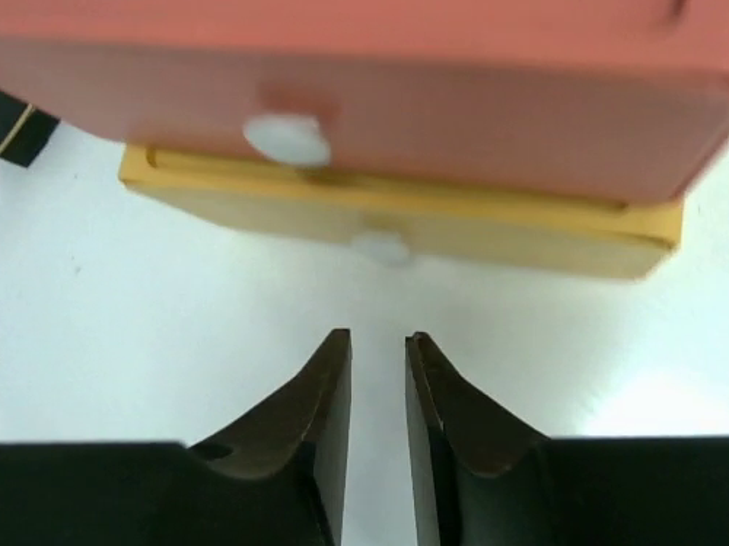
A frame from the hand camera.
(1) From pixel (343, 210), how far is the yellow drawer @ (407, 226)? Give it in cm. Round it. Number only.
Solution: 2
(2) Quick check: how far is pixel (379, 503) from pixel (18, 252)? Give it in cm. Round it. Number only.
Solution: 23
(3) What distance separates pixel (322, 201) from the camera? Give it in cm. Round it. Number only.
Solution: 18
(4) Depth estimate for the yellow drawer @ (407, 226), please. Give it in cm. Round it. Number only.
Solution: 19
(5) Give me the range from the camera to pixel (178, 53). Give it in cm. Round it. Number only.
Solution: 12
(6) Of pixel (343, 210) and pixel (379, 503), which one is farther from the camera?
Solution: pixel (379, 503)
(7) What is the depth value of pixel (95, 48)? Give it in cm. Round it. Number only.
Solution: 12
(8) Say the depth of pixel (18, 252). Give it in cm. Round it. Number only.
Solution: 31
